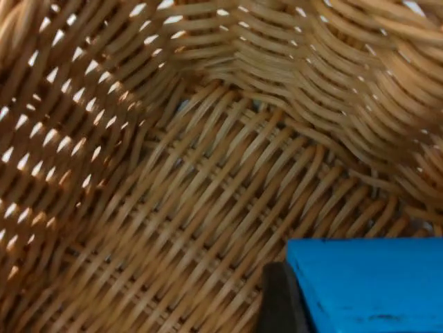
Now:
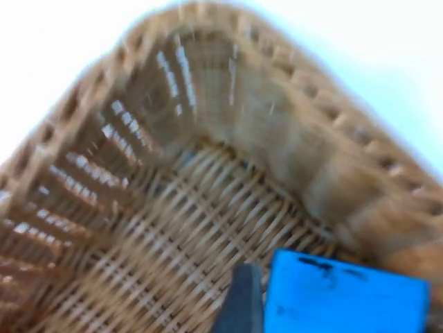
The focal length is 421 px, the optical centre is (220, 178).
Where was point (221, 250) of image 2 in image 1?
[239, 224]
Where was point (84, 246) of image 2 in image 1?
[54, 241]
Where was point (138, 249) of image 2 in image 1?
[126, 236]
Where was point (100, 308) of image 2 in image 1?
[86, 319]
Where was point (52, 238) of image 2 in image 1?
[2, 234]
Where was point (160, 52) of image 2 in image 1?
out of view
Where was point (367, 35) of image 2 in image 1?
out of view
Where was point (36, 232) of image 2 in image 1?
out of view
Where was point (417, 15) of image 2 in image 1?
out of view
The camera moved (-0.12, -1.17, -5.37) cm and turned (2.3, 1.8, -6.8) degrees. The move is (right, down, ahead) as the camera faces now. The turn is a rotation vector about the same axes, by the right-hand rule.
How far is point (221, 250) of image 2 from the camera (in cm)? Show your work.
Same point in image 1: (239, 224)
Lens distortion: small
Without the rotation = (239, 224) rotated by (-2.3, -1.8, 6.8) degrees = (219, 242)
Shift in y = 242 - 250 = -8 px, too small to triangulate
Estimated depth ~ 19.9 cm
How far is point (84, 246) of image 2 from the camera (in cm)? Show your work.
Same point in image 1: (54, 241)
Lens distortion: small
Without the rotation = (54, 241) rotated by (-2.3, -1.8, 6.8) degrees = (30, 238)
Shift in x = 30 - 84 = -54 px
Pixels from centre = 30 - 220 = -190 px
Depth = (focal length * move right - pixels from centre * move ahead) / shift = (421 * (-0.12) - (-190) * (-5.37)) / (-54) = (-50.52 - 1020.3) / (-54) = -1070.82 / (-54) = 19.8 cm
